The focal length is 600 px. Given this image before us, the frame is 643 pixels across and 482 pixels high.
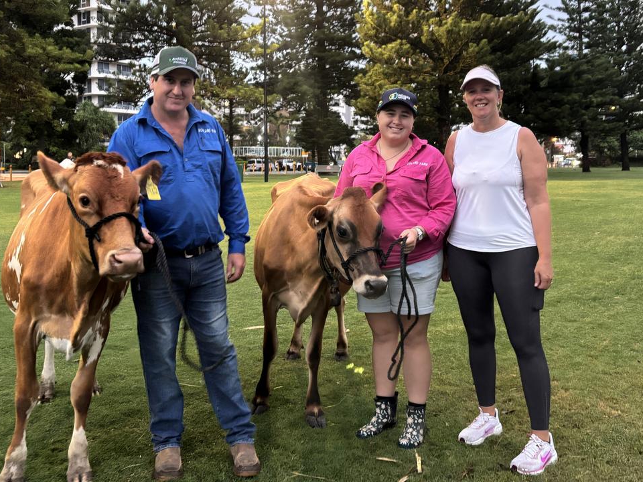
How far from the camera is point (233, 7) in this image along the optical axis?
40.1 metres

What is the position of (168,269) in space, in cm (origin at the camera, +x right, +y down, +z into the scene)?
(-87, 16, 336)

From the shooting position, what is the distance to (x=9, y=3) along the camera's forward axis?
27163 millimetres

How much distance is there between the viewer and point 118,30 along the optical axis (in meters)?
40.0

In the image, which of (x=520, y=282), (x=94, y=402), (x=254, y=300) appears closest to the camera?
(x=520, y=282)

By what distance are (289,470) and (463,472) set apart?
1002 mm

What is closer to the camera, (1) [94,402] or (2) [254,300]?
(1) [94,402]

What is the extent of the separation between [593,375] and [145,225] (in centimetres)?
378

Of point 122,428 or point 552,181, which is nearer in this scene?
point 122,428

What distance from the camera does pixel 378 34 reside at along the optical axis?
3569 cm

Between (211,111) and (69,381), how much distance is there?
43.7 m

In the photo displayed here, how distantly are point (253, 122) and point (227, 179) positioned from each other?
188 ft

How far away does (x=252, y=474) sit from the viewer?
3.44 m

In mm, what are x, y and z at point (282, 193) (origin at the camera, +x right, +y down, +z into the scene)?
(-386, -469, 5871)

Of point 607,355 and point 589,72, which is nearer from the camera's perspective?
point 607,355

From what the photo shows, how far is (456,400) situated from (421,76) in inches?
1284

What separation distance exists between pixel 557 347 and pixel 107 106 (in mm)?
41871

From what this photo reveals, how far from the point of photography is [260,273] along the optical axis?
16.2 ft

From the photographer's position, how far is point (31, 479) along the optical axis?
335 centimetres

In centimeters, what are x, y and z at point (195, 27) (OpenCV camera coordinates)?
(-845, -1431, 3983)

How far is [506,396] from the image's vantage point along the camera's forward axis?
182 inches

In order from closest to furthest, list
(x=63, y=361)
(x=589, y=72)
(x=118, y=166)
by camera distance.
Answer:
(x=118, y=166) < (x=63, y=361) < (x=589, y=72)

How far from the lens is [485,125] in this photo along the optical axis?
3.70 metres
